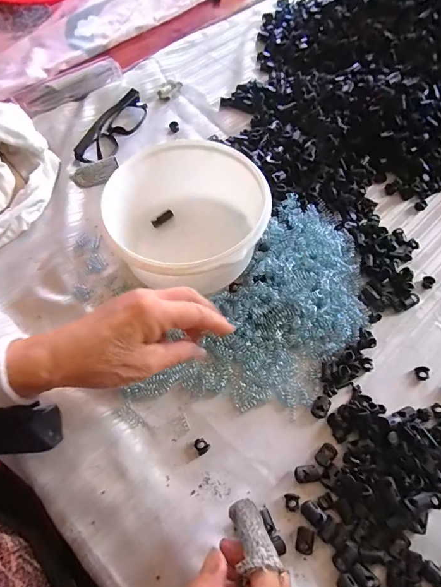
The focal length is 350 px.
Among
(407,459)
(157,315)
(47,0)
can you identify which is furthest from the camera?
(47,0)

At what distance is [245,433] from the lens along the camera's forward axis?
31.8cm

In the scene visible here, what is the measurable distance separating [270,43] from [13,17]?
1.394 feet

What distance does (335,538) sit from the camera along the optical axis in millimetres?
275

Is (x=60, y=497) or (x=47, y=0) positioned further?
(x=47, y=0)

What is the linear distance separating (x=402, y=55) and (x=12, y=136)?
0.50 m

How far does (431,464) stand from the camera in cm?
30.2

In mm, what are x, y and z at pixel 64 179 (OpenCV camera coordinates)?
(-192, -138, 434)

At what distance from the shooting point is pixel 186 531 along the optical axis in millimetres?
272

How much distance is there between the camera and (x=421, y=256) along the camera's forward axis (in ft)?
1.37

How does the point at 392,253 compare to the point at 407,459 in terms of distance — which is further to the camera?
the point at 392,253

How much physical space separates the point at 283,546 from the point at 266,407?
0.11 metres

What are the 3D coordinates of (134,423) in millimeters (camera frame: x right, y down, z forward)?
(-79, 120, 311)

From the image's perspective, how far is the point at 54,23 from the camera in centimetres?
60.6

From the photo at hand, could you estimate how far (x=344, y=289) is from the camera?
374mm

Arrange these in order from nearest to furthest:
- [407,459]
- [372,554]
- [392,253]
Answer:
[372,554], [407,459], [392,253]

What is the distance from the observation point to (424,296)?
0.40 m

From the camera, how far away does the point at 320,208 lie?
1.396ft

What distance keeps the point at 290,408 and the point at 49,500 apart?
8.87 inches

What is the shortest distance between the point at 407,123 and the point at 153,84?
0.34 meters

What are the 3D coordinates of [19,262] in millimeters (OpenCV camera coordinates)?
(-224, -33, 383)

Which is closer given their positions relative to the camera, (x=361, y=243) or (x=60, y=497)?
(x=60, y=497)

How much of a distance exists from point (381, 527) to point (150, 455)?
19.9 centimetres
